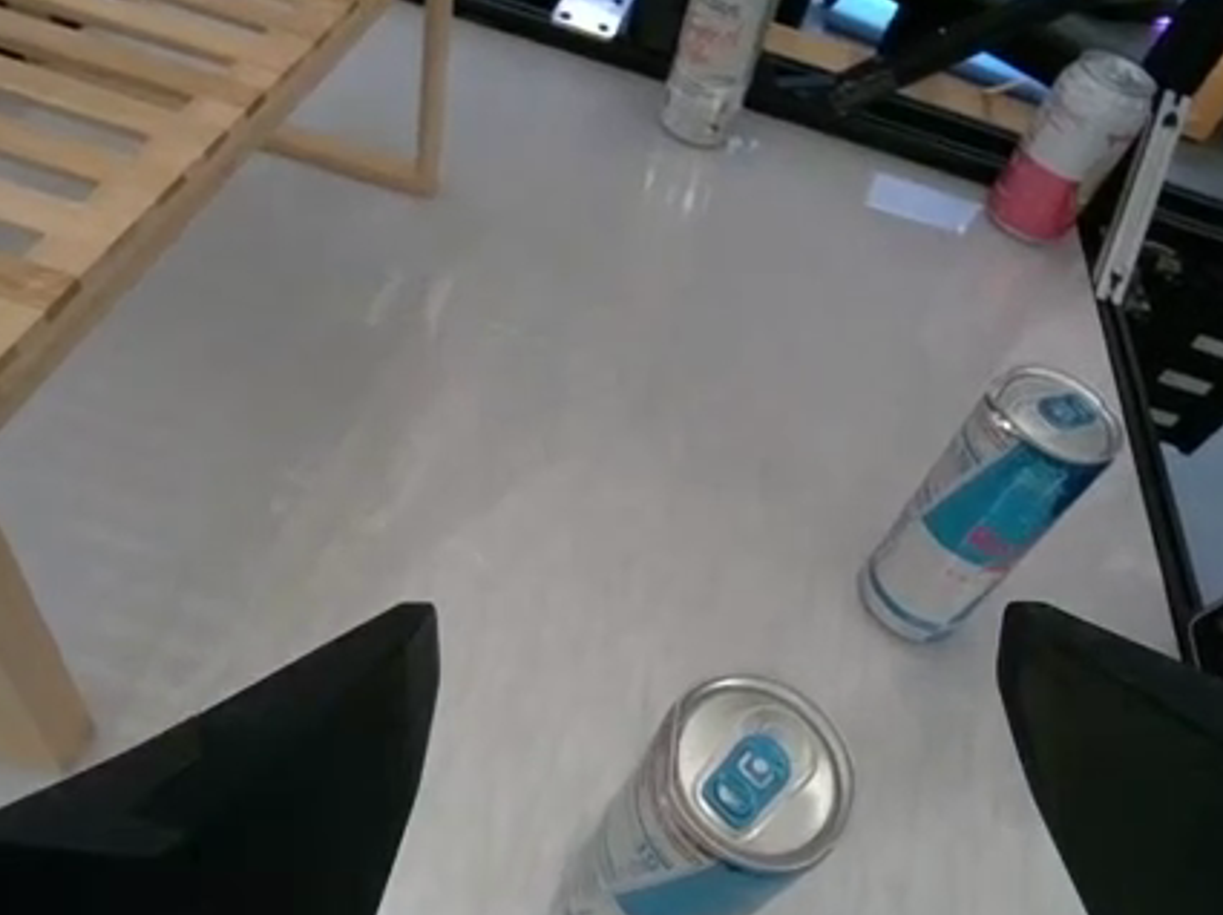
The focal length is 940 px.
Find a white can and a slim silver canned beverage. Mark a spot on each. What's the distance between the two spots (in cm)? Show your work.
White can: pixel (720, 79), depth ≈ 63.6 cm
Slim silver canned beverage: pixel (735, 801), depth ≈ 22.7 cm
Offset in the image plane ≈ 35.5 cm
Depth offset = 63.6 - 22.7 = 40.9 cm
Total distance = √(offset in the image plane² + depth offset²) = √(35.5² + 40.9²) = 54.2 cm
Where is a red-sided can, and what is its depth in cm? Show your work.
Pixel: (1092, 113)
Opposite edges: (1033, 124), (1110, 170)
Span in the image = √((1110 - 1033)² + (170 - 124)²) = 90 px
Actual span ≈ 6.2 cm
Distance from the camera = focal length · actual span / span in the image = 940 · 6.2 / 90 = 64.8 cm
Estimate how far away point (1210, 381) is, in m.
0.82
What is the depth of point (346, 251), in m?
0.52
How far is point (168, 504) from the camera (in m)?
0.39
